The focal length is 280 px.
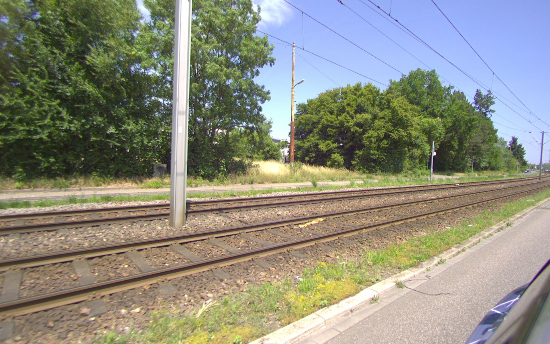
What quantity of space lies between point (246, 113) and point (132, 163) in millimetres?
8482

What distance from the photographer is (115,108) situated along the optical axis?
13.6m

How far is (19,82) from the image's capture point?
443 inches

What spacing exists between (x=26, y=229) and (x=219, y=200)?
517cm

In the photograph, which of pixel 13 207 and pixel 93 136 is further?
pixel 93 136

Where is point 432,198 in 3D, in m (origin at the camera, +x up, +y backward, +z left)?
(-1.26, -12.50, -7.09)

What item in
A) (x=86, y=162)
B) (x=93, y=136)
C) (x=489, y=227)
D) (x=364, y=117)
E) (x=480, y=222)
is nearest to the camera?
(x=489, y=227)

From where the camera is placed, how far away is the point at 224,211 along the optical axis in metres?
8.03

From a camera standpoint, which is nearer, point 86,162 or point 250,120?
point 86,162

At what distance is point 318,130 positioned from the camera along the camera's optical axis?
3763 cm

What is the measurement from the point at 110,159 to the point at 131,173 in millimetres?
1468

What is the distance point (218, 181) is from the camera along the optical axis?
18.2 m

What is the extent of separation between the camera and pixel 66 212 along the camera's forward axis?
23.1 ft

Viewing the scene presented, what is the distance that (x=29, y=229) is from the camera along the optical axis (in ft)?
17.9

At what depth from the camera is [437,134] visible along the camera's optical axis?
4106 centimetres

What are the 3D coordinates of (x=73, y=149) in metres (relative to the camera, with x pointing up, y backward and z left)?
(0.93, -14.07, 9.78)

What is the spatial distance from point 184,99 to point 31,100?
1065 centimetres

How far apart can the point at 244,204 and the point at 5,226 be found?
533 cm

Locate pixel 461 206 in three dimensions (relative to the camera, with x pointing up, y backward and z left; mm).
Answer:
(-1330, -10453, -6969)

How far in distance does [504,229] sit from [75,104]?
16.0 m

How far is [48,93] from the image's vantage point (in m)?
13.1

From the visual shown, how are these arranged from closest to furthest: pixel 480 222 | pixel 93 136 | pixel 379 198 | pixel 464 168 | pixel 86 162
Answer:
pixel 480 222, pixel 379 198, pixel 93 136, pixel 86 162, pixel 464 168

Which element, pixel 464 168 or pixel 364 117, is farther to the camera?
pixel 464 168
